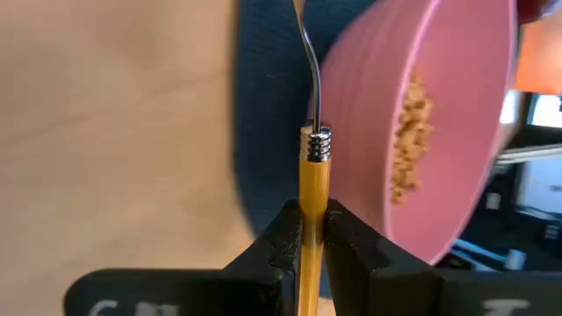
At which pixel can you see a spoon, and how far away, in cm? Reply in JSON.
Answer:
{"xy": [313, 167], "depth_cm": 8.8}

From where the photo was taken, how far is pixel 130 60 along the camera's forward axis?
0.107 metres

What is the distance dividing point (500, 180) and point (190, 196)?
75.6 centimetres

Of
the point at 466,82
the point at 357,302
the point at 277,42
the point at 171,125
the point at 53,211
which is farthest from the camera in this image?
the point at 466,82

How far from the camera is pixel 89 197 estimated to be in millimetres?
108

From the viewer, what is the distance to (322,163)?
8.8cm

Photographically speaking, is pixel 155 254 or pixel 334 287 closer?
pixel 334 287

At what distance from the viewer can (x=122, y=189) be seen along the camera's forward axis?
115 millimetres

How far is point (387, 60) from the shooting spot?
0.343 feet

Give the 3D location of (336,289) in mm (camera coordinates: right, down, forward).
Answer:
(15, 37, 81)

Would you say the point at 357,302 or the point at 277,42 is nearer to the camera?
the point at 357,302

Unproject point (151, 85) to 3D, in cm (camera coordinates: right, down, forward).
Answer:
(-5.3, -3.0, 11.4)

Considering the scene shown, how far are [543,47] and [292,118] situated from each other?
462mm

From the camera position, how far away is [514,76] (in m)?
0.447

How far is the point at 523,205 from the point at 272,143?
2.646 feet

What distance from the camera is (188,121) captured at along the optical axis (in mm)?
127

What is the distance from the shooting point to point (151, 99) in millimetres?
115

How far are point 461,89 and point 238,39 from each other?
0.174 meters
